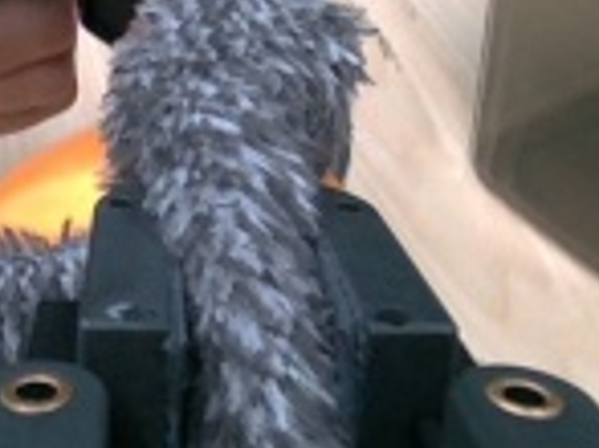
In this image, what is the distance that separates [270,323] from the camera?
0.080 metres

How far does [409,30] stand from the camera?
1.373 ft

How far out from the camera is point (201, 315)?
3.17 inches

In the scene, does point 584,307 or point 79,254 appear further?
point 584,307

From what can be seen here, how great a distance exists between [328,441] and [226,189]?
0.083 ft

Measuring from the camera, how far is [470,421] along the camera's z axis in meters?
0.072

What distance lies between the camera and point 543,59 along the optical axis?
0.305m

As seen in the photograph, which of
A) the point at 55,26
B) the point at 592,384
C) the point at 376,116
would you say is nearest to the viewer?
the point at 55,26

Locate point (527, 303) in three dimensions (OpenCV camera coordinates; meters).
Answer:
(0.071, 0.025, 0.304)

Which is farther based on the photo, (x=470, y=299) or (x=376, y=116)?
(x=376, y=116)

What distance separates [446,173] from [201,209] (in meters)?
0.271

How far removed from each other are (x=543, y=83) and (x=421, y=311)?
25.0 cm

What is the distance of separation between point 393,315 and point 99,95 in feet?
1.020

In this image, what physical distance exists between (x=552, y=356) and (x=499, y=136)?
83mm

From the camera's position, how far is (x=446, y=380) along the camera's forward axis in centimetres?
7.8

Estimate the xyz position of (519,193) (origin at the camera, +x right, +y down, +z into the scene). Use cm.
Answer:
(7.6, -1.1, 33.4)

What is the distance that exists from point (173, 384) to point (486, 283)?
0.246m

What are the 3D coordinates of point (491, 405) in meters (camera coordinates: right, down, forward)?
(0.015, 0.014, 0.074)

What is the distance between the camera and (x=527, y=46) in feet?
0.994

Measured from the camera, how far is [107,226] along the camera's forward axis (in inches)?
3.37

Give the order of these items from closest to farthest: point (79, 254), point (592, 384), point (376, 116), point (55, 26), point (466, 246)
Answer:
point (79, 254) → point (55, 26) → point (592, 384) → point (466, 246) → point (376, 116)

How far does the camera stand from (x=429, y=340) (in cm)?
7.6

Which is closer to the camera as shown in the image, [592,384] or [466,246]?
[592,384]
